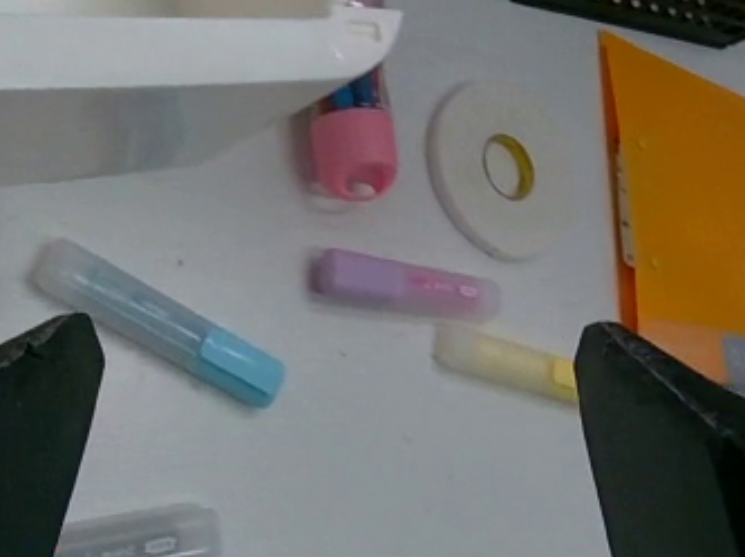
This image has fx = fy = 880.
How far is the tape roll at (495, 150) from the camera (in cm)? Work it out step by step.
Physical span ≈ 10.8 cm
Opposite edges: (464, 85), (531, 254)
Apparent span = √((531 − 464)² + (254 − 85)²) = 182 px
Depth = focal length × physical span ÷ apparent span = 880 × 10.8 ÷ 182 = 52.2 cm
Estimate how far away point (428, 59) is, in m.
0.52
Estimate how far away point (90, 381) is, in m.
0.15
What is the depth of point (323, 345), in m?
0.43
